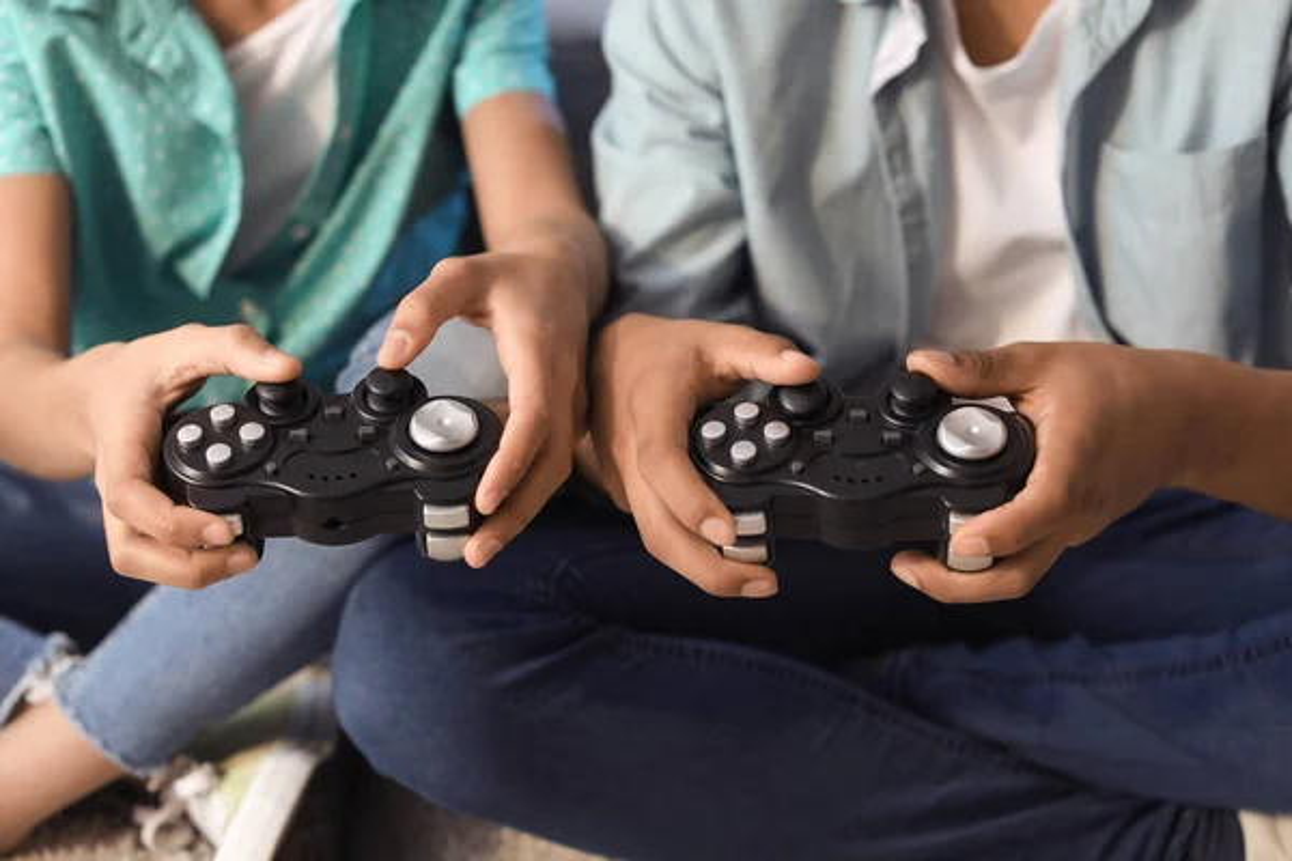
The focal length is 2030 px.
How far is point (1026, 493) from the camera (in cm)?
94.0
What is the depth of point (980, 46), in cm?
111.8
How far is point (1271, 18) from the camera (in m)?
1.043
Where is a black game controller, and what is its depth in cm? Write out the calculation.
Pixel: (336, 461)
Edges: (164, 461), (483, 466)
Size in pixels = sqrt((483 - 164)^2 + (466 - 461)^2) = 319 px
Real size: about 15.0 cm
Depth = focal length * real size / size in pixels = 2030 * 15.0 / 319 = 95.5 cm
